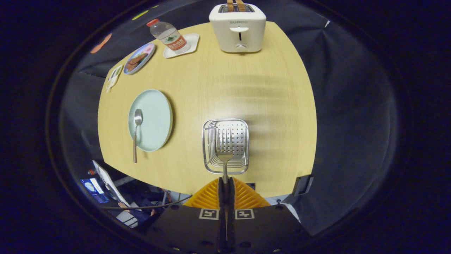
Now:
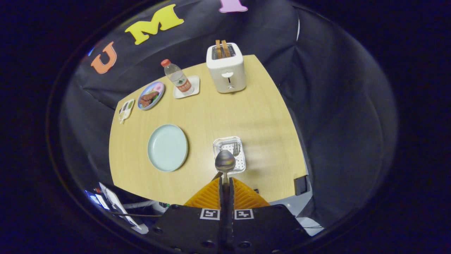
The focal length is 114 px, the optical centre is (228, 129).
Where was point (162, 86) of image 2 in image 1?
[152, 47]
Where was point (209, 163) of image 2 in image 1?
[198, 139]
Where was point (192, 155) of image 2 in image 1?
[178, 129]
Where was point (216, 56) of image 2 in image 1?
[226, 10]
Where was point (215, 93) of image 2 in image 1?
[218, 52]
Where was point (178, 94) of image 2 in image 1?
[169, 53]
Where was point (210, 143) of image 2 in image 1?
[202, 113]
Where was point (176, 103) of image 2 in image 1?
[165, 64]
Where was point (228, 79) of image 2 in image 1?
[239, 35]
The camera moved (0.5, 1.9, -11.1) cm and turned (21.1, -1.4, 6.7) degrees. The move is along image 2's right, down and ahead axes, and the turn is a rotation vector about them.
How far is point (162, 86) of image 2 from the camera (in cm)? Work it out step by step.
In image 1: (152, 47)
Lens distortion: too large to triangulate
Depth ≈ 51.5 cm
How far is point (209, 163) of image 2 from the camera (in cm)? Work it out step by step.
In image 1: (198, 139)
Lens distortion: too large to triangulate
Depth ≈ 36.4 cm
